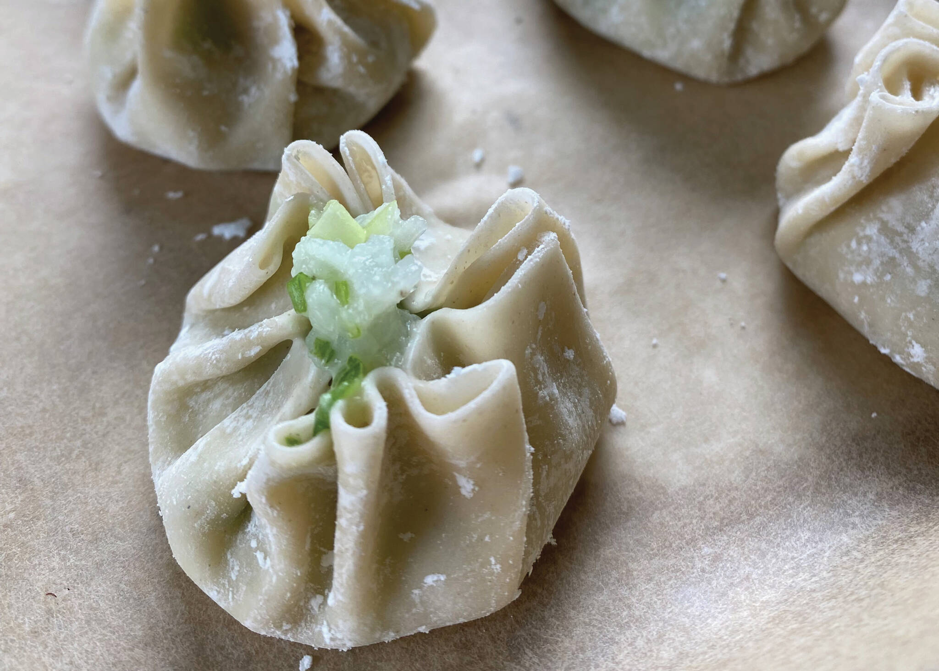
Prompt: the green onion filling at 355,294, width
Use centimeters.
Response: 1.4 centimeters

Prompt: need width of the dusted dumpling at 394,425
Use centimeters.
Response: 5.3 centimeters

